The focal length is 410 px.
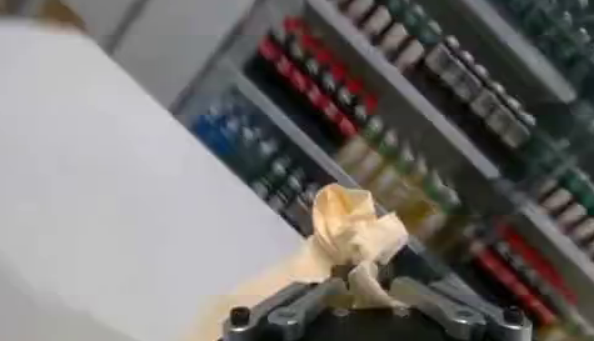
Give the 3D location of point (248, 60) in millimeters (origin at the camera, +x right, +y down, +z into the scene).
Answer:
(-157, -362, 1380)

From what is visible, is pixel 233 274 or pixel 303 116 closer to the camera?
pixel 233 274

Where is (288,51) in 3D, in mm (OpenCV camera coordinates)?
(-25, -380, 1330)

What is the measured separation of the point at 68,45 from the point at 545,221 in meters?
1.364

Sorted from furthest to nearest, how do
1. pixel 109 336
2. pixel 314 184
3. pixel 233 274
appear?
pixel 314 184
pixel 233 274
pixel 109 336

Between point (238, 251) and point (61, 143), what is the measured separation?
21.7 cm

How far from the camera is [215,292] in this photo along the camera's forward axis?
42.6cm

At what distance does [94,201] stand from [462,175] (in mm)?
1417

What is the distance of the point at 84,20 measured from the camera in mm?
2025

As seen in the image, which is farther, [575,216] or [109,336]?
[575,216]

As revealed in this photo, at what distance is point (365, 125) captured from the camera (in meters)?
1.350

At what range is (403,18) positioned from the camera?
1.285m

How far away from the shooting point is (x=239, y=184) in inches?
24.97

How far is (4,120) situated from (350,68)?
1301 mm

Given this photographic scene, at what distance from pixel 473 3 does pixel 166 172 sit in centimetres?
114.0

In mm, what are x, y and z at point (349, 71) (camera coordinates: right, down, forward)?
(195, -363, 1506)

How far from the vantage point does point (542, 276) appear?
1.352m

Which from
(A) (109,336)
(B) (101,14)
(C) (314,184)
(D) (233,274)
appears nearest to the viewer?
(A) (109,336)

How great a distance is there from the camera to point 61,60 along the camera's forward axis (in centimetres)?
54.9

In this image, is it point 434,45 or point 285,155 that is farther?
point 285,155

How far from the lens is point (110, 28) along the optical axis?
6.595 ft

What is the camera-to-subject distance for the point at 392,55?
4.310 ft

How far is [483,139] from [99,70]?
3.833 ft
